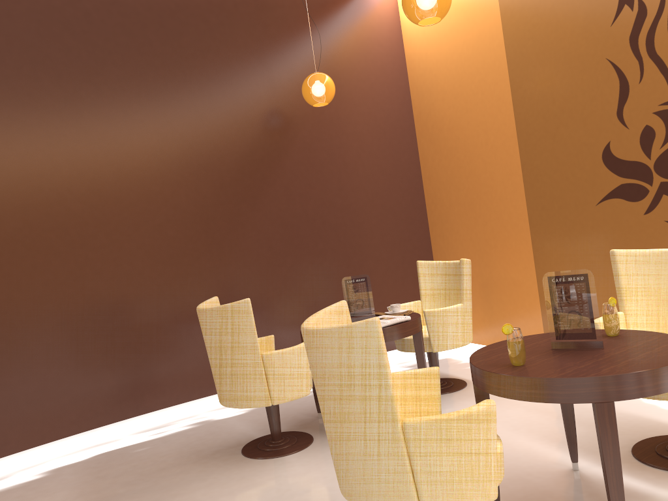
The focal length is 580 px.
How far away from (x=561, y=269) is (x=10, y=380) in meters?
4.18

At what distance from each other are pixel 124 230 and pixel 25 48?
61.0 inches

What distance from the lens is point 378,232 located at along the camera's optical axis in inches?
233

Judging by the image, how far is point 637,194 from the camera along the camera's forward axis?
381cm

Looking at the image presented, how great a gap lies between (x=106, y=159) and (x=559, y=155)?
3569 millimetres

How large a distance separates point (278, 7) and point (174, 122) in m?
1.59

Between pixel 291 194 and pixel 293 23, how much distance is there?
168 centimetres

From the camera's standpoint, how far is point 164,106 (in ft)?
16.4

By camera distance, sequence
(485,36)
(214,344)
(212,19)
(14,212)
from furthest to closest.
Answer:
(212,19)
(485,36)
(14,212)
(214,344)

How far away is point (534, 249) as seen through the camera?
187 inches

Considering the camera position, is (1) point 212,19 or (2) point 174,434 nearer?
(2) point 174,434

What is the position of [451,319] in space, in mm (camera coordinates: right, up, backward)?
(887, -524, -4360)

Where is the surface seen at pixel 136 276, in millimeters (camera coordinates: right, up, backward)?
(-1629, -213, -4776)

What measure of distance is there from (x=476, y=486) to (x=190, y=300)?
360 centimetres

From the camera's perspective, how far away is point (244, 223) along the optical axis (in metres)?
5.31

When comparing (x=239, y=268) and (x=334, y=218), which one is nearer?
(x=239, y=268)

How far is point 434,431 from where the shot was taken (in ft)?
5.99

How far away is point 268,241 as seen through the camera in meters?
5.41

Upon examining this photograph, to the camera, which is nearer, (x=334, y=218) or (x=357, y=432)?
(x=357, y=432)

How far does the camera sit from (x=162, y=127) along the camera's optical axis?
4.99m

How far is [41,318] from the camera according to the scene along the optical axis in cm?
432

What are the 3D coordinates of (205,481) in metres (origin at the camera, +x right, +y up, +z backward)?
(-0.74, -1.34, -3.36)

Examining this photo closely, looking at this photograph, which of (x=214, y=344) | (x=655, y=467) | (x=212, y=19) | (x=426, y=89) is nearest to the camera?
(x=655, y=467)
